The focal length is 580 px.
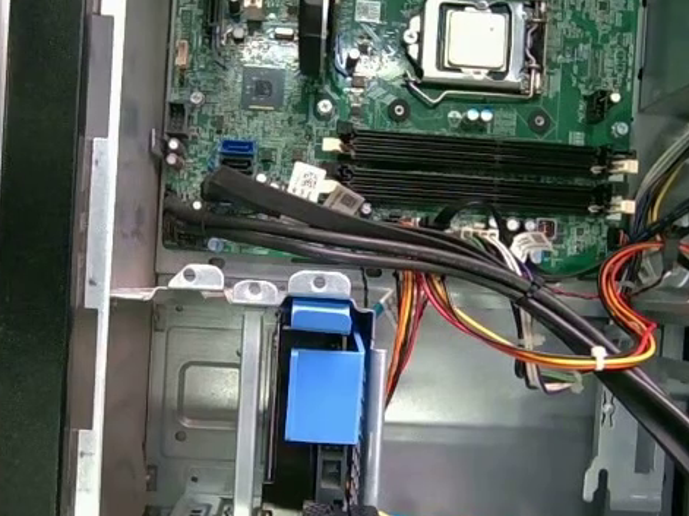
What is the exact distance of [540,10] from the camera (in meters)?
0.321

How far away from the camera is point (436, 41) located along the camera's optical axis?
0.311 metres

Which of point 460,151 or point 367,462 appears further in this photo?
point 460,151

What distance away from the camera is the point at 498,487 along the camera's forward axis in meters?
0.321

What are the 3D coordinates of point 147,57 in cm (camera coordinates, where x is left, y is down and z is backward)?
(9.0, -9.1, -26.3)

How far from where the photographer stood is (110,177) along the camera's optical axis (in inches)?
5.85

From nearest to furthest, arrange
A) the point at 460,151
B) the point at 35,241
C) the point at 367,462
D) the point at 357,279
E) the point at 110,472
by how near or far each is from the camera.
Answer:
the point at 35,241 → the point at 367,462 → the point at 110,472 → the point at 357,279 → the point at 460,151

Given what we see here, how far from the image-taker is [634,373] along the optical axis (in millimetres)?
229

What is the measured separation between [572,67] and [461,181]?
0.291ft

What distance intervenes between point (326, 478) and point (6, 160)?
0.121 meters

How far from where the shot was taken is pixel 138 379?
279 mm

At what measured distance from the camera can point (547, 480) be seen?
324mm

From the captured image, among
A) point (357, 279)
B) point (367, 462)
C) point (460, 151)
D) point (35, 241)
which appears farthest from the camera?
point (460, 151)

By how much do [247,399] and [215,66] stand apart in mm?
203

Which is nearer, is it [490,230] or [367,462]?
[367,462]

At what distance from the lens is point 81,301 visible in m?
0.144

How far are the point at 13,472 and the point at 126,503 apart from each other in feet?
0.427

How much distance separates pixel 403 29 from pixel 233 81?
93mm

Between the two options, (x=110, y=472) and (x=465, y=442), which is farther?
(x=465, y=442)

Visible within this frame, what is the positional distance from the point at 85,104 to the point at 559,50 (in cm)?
26.2

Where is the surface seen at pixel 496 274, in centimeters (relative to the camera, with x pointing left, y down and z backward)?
(-6.4, 0.7, -24.8)

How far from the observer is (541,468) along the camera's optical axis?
32.5cm

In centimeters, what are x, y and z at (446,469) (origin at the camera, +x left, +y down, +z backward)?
(-5.7, 11.8, -31.9)
